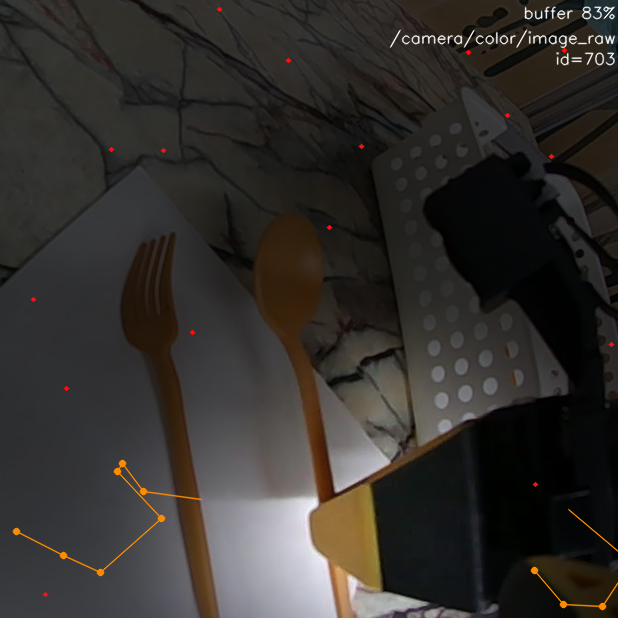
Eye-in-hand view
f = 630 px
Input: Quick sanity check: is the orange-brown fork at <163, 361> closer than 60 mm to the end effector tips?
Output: nope
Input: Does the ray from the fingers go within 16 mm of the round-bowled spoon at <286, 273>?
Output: nope
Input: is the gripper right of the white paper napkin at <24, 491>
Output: yep
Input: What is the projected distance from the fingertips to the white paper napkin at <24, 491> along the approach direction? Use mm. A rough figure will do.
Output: 76 mm or so.
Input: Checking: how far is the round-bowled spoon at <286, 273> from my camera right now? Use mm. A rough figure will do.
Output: 220 mm from the camera.
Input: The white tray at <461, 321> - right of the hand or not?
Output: yep
